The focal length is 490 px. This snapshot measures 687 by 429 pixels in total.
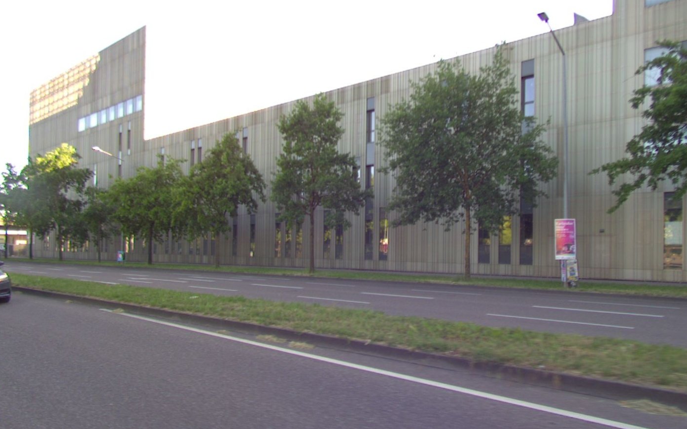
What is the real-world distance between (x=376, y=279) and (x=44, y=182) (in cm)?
4367

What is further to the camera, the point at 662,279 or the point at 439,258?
the point at 439,258

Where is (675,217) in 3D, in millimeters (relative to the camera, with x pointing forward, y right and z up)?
(22782, 15881, -143)

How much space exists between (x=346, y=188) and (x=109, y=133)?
1899 inches

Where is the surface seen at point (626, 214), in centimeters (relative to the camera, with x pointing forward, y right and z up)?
(2402, 1420, -3)

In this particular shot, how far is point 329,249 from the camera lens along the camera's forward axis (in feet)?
124

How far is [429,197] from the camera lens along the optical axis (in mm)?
22503

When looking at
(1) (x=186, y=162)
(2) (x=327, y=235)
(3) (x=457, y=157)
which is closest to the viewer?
(3) (x=457, y=157)

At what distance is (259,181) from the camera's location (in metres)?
38.0

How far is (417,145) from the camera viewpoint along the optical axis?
22662 mm

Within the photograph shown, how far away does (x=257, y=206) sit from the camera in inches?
1555

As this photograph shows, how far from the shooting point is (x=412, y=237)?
32.6 metres

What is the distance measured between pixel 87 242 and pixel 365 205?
5270cm

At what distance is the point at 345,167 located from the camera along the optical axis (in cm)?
3042

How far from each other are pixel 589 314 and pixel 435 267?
20.5 m

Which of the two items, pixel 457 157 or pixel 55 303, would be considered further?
pixel 457 157

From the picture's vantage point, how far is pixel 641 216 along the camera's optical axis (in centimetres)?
2354

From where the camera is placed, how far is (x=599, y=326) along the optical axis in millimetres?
8481

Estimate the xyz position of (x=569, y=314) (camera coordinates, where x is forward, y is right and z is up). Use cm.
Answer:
(1067, 506, -217)

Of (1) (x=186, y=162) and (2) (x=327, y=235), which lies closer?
(2) (x=327, y=235)

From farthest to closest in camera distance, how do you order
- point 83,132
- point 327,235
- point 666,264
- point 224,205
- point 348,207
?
point 83,132 → point 327,235 → point 224,205 → point 348,207 → point 666,264

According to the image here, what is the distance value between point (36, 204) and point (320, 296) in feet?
163

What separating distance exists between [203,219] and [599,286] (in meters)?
26.2
